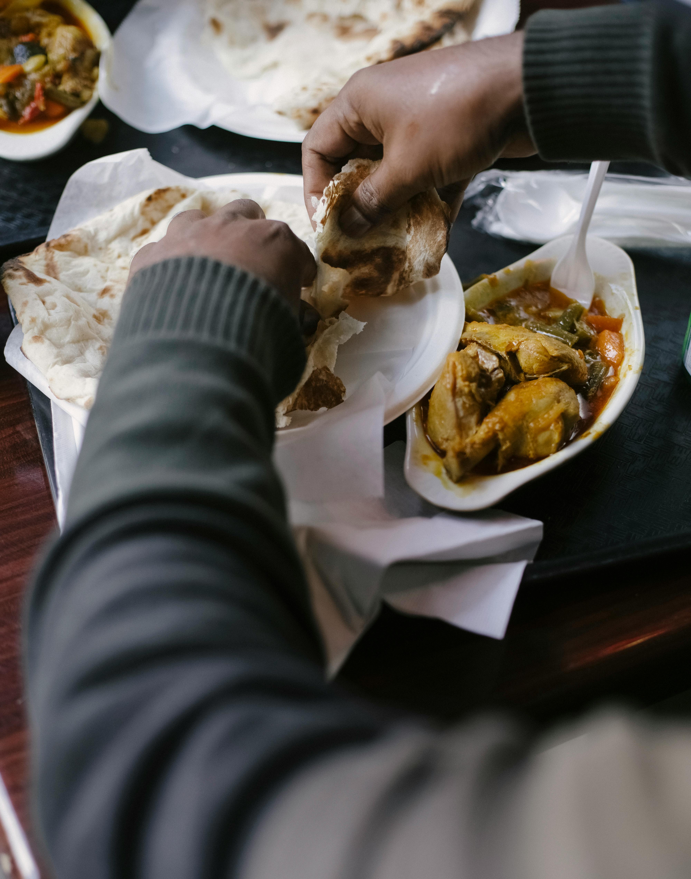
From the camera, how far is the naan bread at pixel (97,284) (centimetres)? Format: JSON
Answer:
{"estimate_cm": 54}
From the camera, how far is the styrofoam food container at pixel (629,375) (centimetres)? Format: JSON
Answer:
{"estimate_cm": 50}
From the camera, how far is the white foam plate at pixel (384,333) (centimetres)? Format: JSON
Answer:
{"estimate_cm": 53}
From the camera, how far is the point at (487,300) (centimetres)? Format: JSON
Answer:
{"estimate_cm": 55}
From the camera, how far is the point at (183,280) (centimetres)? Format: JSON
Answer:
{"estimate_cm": 37}
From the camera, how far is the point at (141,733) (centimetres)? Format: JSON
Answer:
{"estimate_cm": 27}
